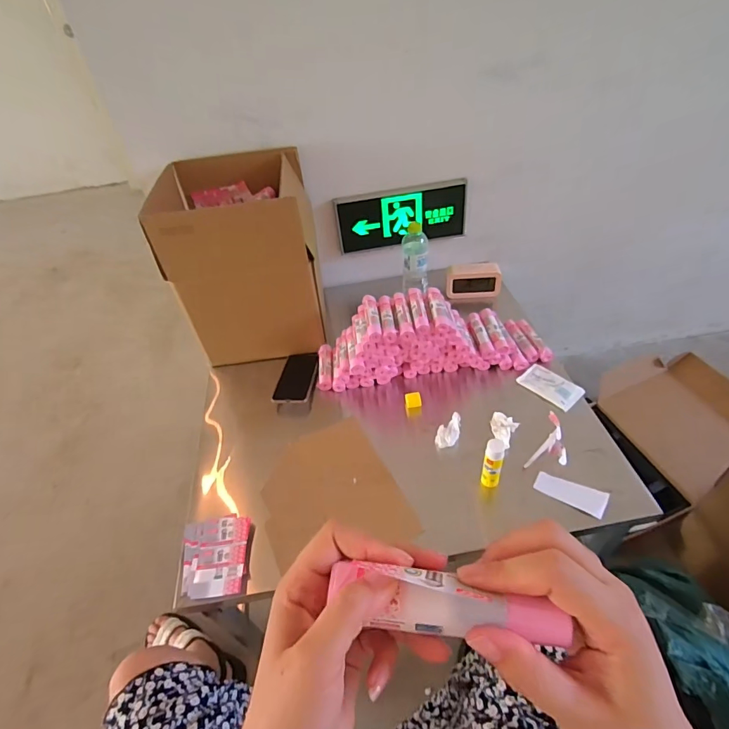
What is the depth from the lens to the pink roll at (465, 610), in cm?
21.6
